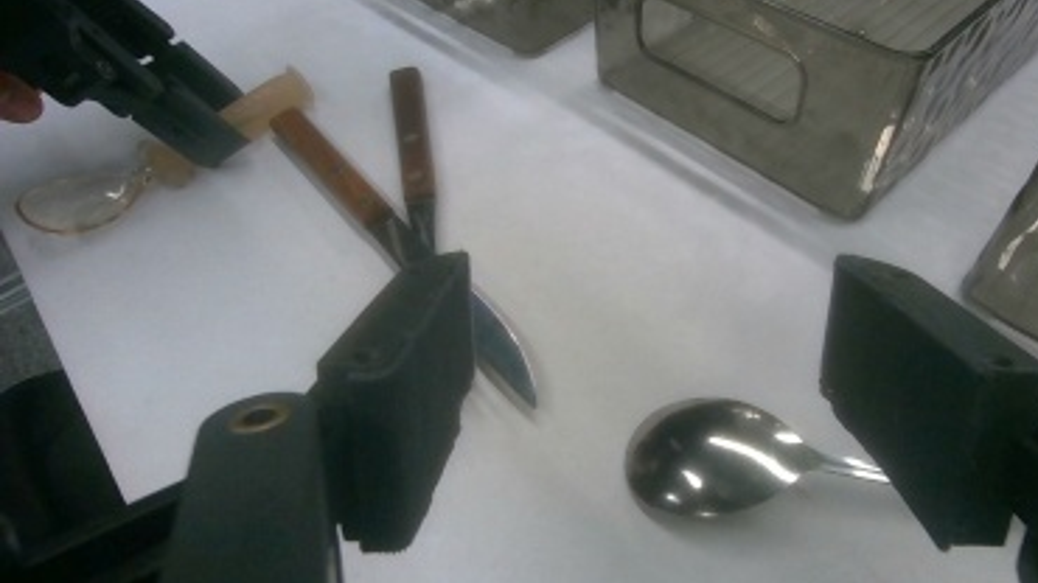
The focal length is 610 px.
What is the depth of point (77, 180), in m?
0.28
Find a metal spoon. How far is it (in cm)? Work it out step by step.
Location: (711, 455)
Edge pixels: (741, 403), (761, 502)
Apparent size = √((761 − 741)² + (502 − 403)²) = 101 px
Real size ≈ 2.9 cm
Distance from the camera = focal length × real size / apparent size = 610 × 2.9 / 101 = 17.5 cm
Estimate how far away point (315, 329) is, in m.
0.22
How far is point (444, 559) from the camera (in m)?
0.17
